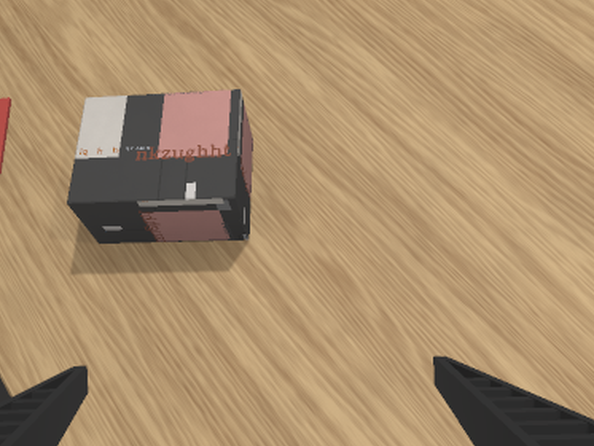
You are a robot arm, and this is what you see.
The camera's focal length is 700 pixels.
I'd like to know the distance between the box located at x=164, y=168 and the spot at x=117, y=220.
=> about 5.1 cm
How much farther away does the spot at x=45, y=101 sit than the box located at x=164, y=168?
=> about 11.1 cm
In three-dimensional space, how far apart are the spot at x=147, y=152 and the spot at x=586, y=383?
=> about 29.8 cm
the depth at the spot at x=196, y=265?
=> about 47.6 cm
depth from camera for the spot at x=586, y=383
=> about 42.4 cm
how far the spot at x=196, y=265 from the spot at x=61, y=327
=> about 9.9 cm
